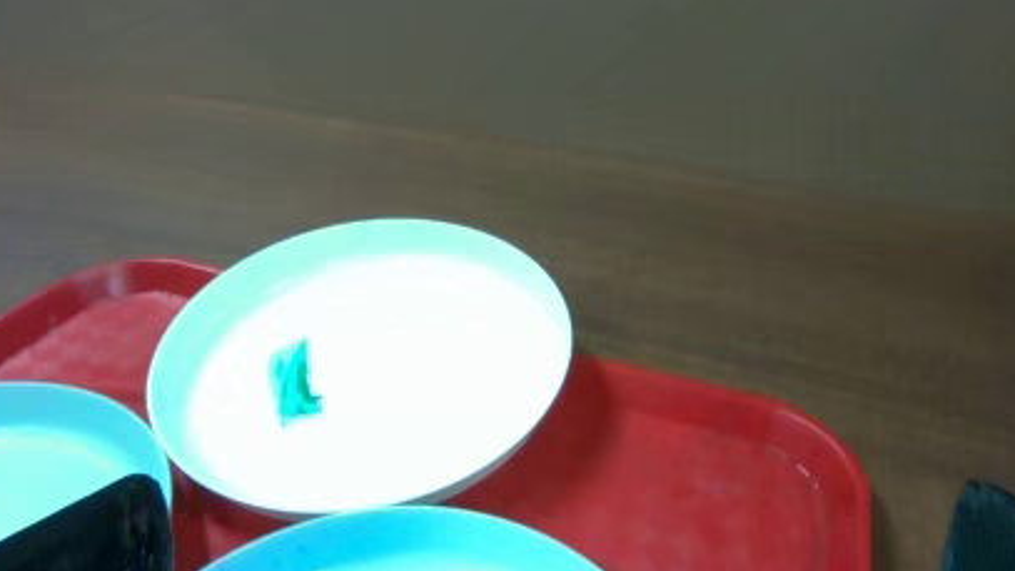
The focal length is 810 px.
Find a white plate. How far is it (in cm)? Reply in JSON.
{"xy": [425, 310], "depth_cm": 42.0}
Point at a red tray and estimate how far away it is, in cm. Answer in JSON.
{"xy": [684, 477], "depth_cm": 34.0}
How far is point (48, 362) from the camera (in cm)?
39.0
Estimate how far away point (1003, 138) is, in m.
0.552
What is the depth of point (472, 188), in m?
0.589
